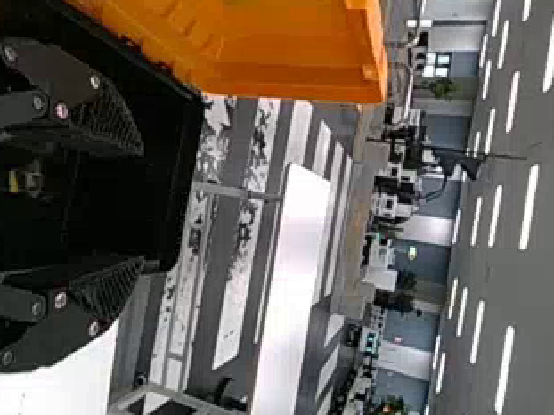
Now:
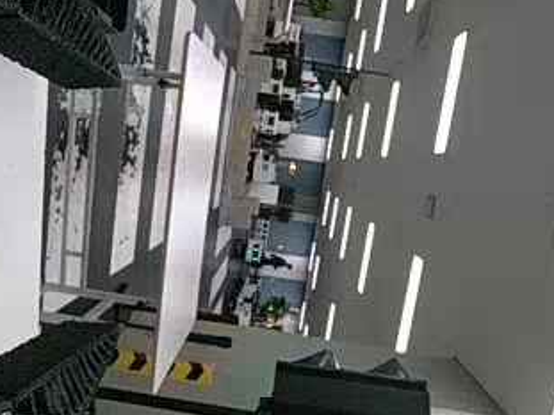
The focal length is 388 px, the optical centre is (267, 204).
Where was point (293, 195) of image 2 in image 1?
[413, 280]
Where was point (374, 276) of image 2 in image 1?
[516, 397]
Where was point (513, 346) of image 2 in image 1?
out of view
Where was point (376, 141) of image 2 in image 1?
[513, 230]
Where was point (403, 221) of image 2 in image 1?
[553, 332]
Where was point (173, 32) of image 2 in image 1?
[289, 133]
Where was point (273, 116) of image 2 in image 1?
[391, 200]
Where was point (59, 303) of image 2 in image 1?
[156, 403]
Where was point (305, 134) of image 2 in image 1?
[427, 215]
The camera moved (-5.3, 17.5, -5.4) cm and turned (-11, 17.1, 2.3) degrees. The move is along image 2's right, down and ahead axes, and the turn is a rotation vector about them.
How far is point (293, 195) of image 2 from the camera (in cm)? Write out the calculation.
In image 1: (413, 280)
Lens distortion: small
With the camera's turn undone = (413, 280) rotated by (11, -17.1, -2.3) degrees = (290, 199)
Parallax in y = 199 - 195 = 4 px, too small to triangulate
Estimated depth ≈ 1289.3 cm
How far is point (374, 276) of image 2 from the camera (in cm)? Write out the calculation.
In image 1: (516, 397)
Lens distortion: small
With the camera's turn undone = (516, 397) rotated by (11, -17.1, -2.3) degrees = (370, 288)
Parallax in y = 288 - 276 = 12 px
Pixels from centre = 288 - 204 = 84 px
Depth = (focal length · move down - pixels from centre · move ahead) / parallax = (388 · 17.5 - 84 · (-5.4)) / 12 = (6790 - (-453.6)) / 12 = 7243.6 / 12 = 603.6 cm
